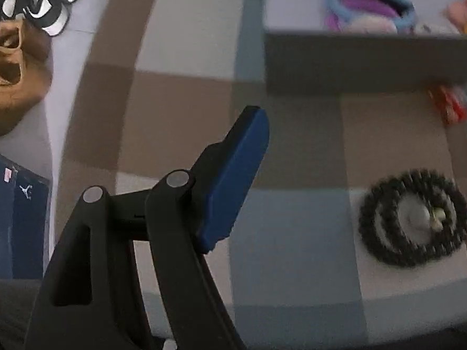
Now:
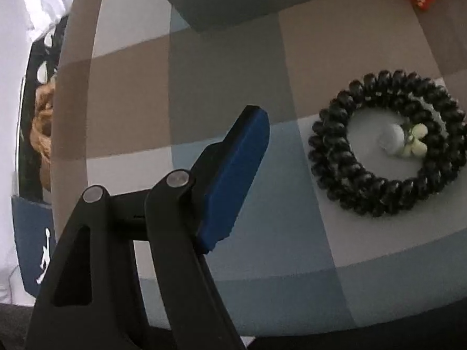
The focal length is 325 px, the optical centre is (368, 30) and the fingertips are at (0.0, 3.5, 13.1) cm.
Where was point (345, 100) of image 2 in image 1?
[398, 185]
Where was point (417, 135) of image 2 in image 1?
[437, 216]
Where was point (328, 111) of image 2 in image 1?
[379, 189]
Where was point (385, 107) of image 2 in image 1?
[416, 192]
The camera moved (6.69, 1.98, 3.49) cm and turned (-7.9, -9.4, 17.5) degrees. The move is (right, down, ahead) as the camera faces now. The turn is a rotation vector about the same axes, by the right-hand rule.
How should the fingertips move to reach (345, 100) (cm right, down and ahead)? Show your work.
In image 1: (398, 185)
Lens distortion: large, but it mostly cancels out here
Without the rotation = (398, 185) rotated by (7.9, 9.4, -17.5) degrees = (488, 115)
Shift in x = 488 - 345 = 143 px
Pixels from centre = 488 - 368 = 120 px
Depth = (focal length * move right - pixels from centre * move ahead) / shift = (325 * 6.69 - 120 * 3.49) / 143 = (2174.25 - 418.8) / 143 = 1755.45 / 143 = 12.3 cm
Right of the camera = (x - centre x) * depth / focal length = (345 - 368) * 12.3 / 325 = -0.9 cm
Down from the camera = (y - centre y) * depth / focal length = (100 - 30) * 12.3 / 325 = 2.6 cm
Offset = (right, down, depth) - fingertips = (-0.9, 2.6, 12.3) - (0.0, 3.5, 13.1) = (-0.9, -0.9, -0.8) cm
Between the fingers? maybe
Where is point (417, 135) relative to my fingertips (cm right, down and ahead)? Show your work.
In image 1: (437, 216)
Lens distortion: too large to triangulate
Estimated depth: about 11.3 cm
Right of the camera: about 1.8 cm
Down from the camera: about 3.8 cm
Offset = (right, down, depth) - fingertips = (1.8, 3.8, 11.3) - (0.0, 3.5, 13.1) = (1.8, 0.3, -1.8) cm
Between the fingers? yes
